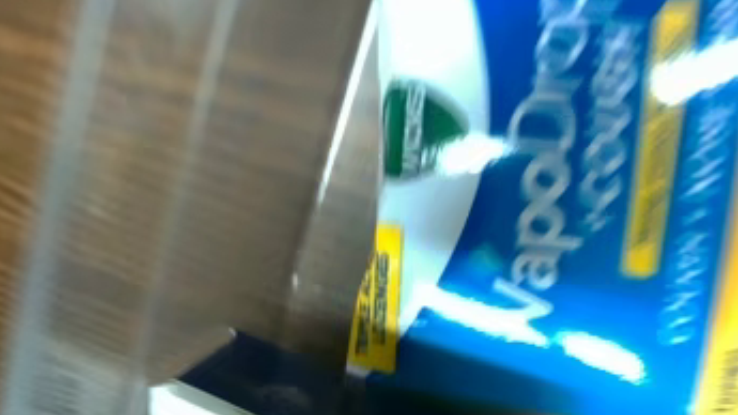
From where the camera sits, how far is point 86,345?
0.215 meters

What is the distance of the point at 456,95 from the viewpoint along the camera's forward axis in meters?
0.142

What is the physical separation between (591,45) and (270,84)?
0.090 m

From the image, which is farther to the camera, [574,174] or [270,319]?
[270,319]

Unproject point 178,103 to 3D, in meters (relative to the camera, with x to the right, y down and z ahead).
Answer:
(-0.056, -0.031, 0.201)

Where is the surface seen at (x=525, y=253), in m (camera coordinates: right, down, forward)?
(0.030, 0.009, 0.142)

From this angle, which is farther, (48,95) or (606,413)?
(48,95)

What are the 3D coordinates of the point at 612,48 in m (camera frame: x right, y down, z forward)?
(0.043, -0.028, 0.134)

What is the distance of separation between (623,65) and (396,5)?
0.043m

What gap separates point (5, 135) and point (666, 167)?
19.2 cm

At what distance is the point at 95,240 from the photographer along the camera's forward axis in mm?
211

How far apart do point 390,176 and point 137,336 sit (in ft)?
0.361

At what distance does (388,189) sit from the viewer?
14.7 cm

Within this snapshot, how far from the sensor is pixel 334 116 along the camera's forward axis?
0.191 metres

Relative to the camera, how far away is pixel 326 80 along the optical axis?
191 mm

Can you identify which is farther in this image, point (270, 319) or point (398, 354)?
point (270, 319)

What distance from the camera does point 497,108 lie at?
140mm

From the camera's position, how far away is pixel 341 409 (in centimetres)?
15.8

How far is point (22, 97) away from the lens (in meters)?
0.214

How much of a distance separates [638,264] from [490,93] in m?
0.042

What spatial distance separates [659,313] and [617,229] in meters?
0.017
